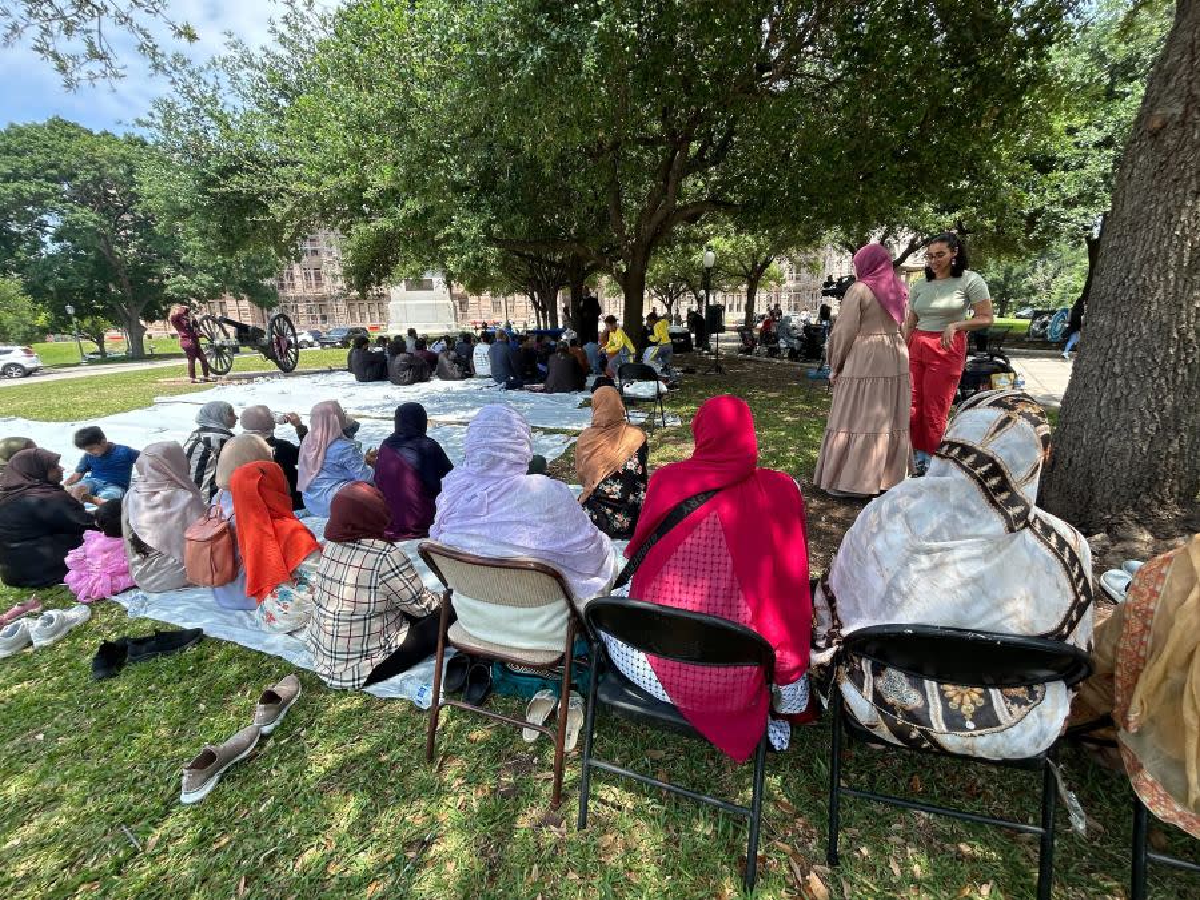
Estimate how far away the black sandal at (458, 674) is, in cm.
250.4
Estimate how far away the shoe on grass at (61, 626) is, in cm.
316.0
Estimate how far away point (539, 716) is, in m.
2.31
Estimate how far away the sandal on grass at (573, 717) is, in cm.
228.7
